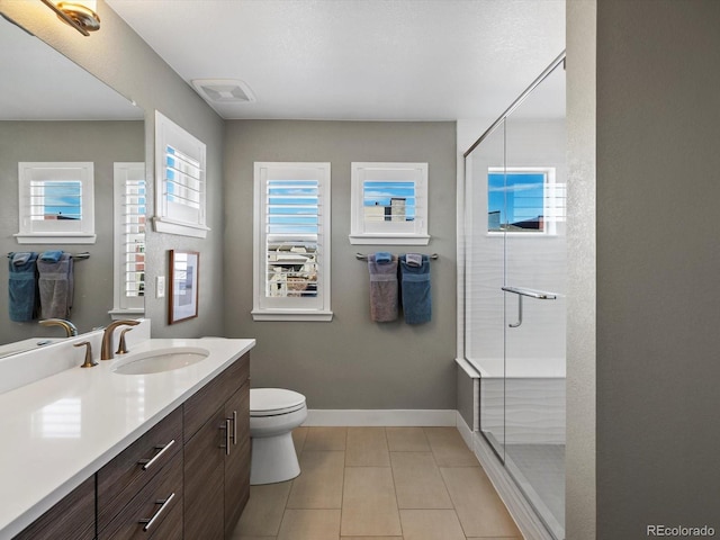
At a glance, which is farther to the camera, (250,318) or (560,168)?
(250,318)

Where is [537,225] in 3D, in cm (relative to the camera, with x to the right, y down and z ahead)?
(89, -22, 219)

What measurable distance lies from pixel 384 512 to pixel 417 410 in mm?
1239

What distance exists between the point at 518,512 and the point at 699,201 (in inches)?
64.3

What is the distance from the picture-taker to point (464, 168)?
11.1ft

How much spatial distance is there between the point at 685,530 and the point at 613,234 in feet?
2.88

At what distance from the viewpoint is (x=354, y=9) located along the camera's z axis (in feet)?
6.35

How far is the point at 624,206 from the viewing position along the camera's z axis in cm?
124

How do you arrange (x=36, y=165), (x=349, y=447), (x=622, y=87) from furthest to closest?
(x=349, y=447) → (x=36, y=165) → (x=622, y=87)

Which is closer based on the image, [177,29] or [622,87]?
[622,87]

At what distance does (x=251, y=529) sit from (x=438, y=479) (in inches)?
43.2

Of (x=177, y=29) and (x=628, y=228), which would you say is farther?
(x=177, y=29)

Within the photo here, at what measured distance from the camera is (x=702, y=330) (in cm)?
126

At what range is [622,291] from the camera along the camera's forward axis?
48.8 inches

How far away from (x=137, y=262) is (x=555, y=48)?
93.1 inches

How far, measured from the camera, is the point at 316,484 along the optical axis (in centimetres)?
252

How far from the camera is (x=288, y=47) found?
7.47ft

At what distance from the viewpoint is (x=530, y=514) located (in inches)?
78.2

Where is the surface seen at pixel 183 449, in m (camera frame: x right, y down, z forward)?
(-0.57, 0.58, 1.41)

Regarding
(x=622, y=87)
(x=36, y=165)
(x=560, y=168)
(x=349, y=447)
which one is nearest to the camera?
(x=622, y=87)

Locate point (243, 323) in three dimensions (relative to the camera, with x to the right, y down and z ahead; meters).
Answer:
(-0.90, 0.41, 3.39)

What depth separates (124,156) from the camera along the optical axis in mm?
1984

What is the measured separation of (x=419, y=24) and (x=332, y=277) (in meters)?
1.88
